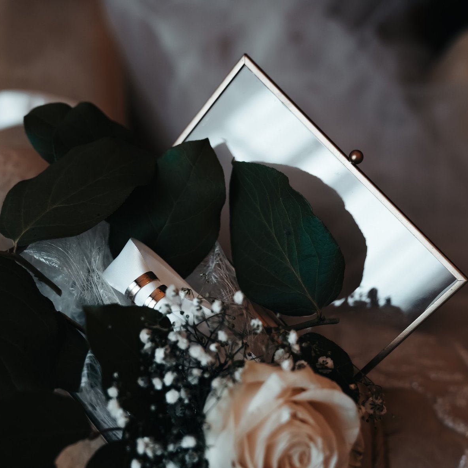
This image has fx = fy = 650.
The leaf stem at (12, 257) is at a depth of 240 millimeters.
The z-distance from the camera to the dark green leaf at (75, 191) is 249 millimeters.
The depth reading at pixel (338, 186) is 255 millimeters.
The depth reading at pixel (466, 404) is 302 millimeters.
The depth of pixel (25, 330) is 225 millimeters.
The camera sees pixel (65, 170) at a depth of 252 millimeters.
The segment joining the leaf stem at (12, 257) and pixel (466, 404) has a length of 208 millimeters.
